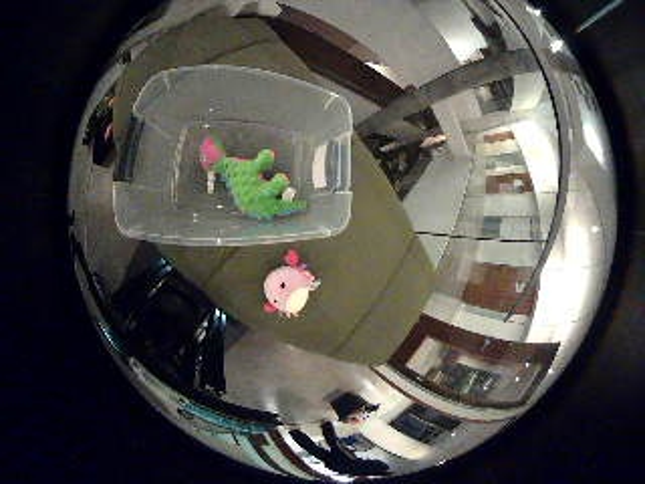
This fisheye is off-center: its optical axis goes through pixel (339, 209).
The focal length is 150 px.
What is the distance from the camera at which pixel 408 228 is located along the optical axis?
0.718 metres

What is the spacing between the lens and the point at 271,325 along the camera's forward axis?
14.41 inches

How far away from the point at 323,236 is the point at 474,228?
326.0 cm

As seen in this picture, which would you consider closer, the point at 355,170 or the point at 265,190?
the point at 265,190

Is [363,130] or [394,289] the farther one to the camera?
[363,130]

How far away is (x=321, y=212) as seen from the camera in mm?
370

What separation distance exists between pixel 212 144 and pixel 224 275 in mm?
334

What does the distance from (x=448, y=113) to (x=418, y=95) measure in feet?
3.580

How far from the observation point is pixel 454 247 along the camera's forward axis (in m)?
2.187

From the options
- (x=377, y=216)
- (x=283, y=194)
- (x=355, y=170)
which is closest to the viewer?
(x=283, y=194)

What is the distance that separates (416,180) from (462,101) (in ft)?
9.843

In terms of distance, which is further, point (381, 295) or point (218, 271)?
point (381, 295)

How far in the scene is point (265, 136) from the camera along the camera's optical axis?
374 millimetres

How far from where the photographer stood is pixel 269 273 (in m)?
0.380

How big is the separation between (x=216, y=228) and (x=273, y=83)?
300 millimetres

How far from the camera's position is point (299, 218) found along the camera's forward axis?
0.366 metres

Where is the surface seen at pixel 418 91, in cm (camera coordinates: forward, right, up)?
(317.4, 207.5, 307.6)

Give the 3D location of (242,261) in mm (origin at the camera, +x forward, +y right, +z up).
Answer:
(349, -268, -151)

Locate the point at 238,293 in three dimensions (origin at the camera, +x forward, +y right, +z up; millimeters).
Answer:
(332, -289, -247)

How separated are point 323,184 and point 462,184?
13.274ft

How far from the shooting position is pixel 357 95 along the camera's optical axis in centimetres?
389.6

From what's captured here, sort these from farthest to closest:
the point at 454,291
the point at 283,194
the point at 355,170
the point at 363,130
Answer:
the point at 363,130 > the point at 454,291 > the point at 355,170 > the point at 283,194

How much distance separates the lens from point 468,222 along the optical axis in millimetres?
2393
